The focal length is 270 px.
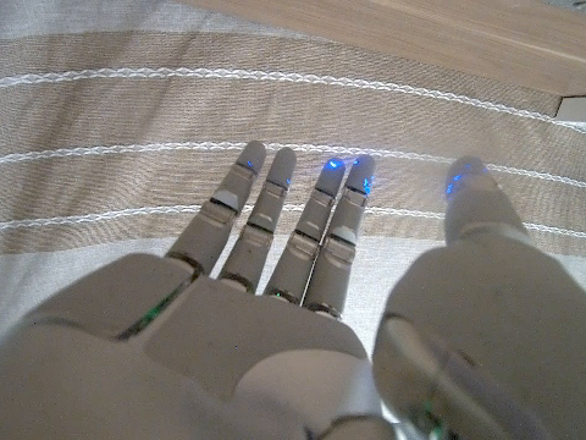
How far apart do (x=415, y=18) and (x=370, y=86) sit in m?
0.16

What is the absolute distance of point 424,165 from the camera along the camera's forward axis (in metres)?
0.54

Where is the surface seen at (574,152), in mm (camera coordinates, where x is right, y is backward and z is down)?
(612, -580, -135)

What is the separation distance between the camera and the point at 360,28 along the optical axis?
0.39m

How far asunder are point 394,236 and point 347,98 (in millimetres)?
273

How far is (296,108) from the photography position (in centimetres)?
48.3

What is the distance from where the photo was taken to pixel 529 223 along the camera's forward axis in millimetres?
603

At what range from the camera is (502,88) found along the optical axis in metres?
0.52

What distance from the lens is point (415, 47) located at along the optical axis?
41.9 centimetres

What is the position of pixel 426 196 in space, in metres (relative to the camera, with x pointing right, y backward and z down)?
(0.275, -0.553, -0.044)

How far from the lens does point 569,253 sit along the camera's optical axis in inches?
25.14

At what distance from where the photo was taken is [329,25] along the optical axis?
39.3 cm

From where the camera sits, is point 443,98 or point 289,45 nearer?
point 289,45

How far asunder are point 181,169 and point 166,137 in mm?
53

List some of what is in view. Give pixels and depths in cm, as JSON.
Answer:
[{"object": "striped beige curtain", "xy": [90, 147], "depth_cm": 46.7}]

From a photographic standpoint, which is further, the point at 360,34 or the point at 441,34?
the point at 360,34

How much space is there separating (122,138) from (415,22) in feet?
1.51
